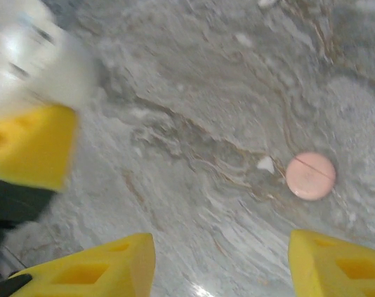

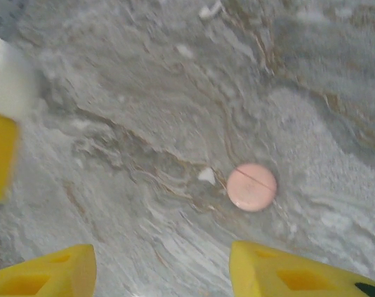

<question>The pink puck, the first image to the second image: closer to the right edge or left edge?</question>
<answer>Left edge.</answer>
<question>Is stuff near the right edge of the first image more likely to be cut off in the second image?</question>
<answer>No.</answer>
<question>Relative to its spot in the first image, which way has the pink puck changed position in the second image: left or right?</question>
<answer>Left.</answer>
